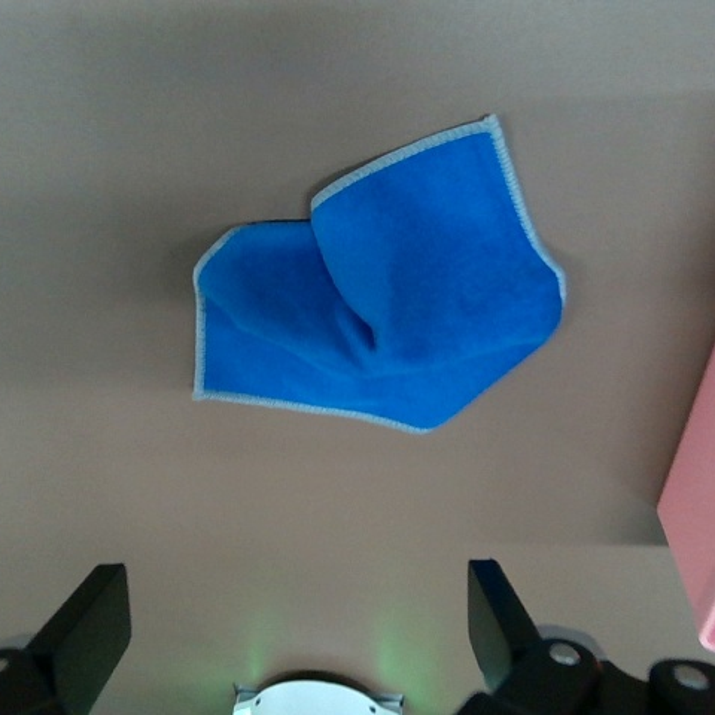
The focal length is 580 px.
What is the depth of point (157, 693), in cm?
65.7
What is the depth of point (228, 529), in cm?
48.5
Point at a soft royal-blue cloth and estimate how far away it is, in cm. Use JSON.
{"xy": [383, 309], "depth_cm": 32.0}
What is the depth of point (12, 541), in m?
0.52
